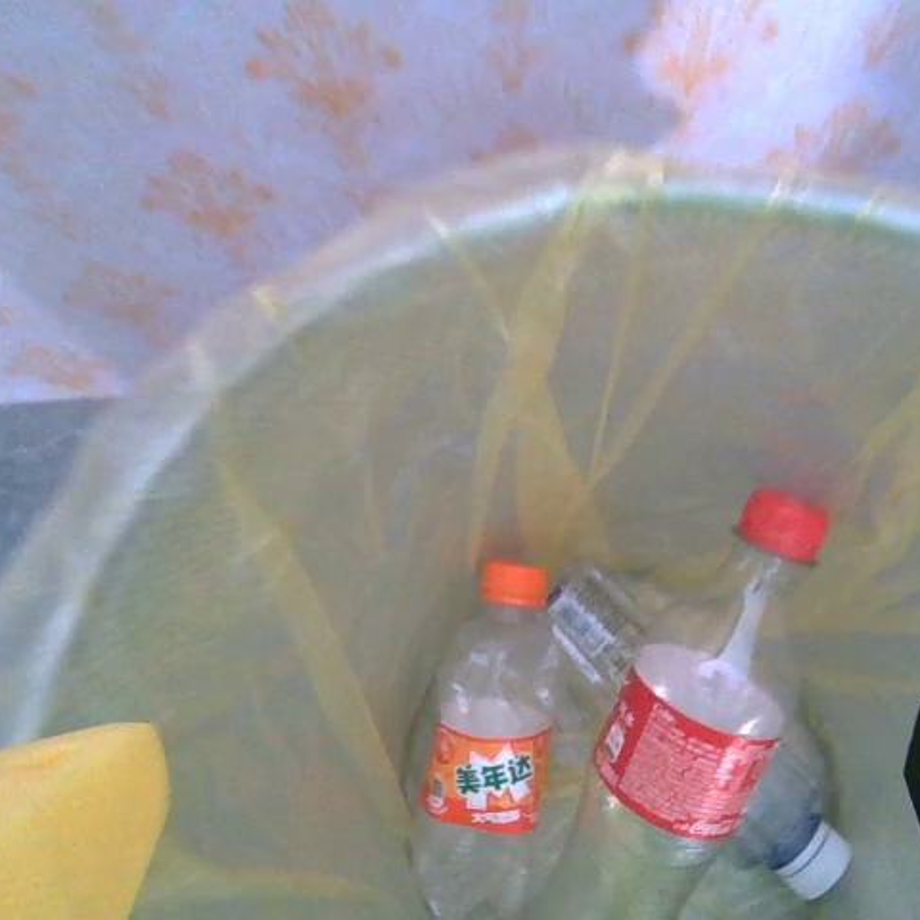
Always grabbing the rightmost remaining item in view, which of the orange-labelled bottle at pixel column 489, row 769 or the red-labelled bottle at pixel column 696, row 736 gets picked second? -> the orange-labelled bottle
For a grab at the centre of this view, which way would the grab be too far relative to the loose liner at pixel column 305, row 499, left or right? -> right
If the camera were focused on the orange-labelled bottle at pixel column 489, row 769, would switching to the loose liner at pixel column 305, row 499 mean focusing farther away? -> no
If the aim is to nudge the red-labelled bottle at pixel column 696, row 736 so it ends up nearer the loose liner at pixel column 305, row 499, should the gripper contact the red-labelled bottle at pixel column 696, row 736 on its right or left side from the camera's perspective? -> right
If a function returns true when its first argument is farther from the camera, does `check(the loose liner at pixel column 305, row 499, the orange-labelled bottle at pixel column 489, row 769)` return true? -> no
